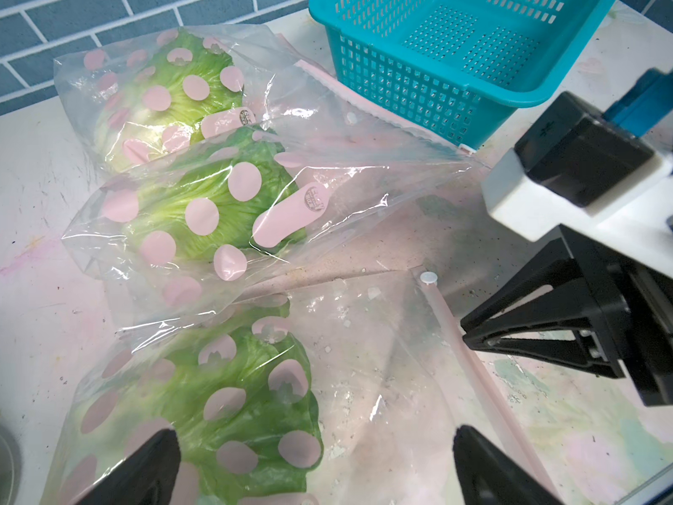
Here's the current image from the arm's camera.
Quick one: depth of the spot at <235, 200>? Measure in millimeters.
Its depth is about 197 mm.

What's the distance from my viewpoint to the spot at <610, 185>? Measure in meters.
About 0.114 m from the camera.

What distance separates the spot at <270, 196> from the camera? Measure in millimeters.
That's 204 mm.

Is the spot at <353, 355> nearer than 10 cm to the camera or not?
No

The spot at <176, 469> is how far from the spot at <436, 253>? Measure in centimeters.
Around 28.7 cm, point to point.

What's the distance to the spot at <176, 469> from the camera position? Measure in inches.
About 3.4 in from the camera.

